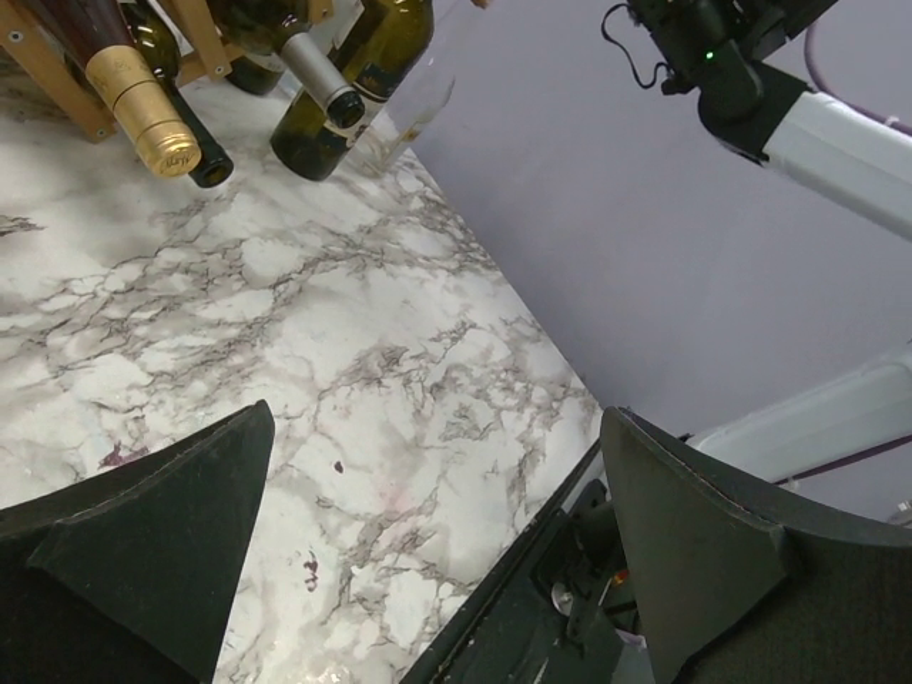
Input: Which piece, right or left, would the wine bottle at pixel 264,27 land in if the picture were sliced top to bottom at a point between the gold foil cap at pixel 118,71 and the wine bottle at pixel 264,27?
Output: Right
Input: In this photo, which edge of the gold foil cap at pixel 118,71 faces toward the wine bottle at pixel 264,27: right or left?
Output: Right
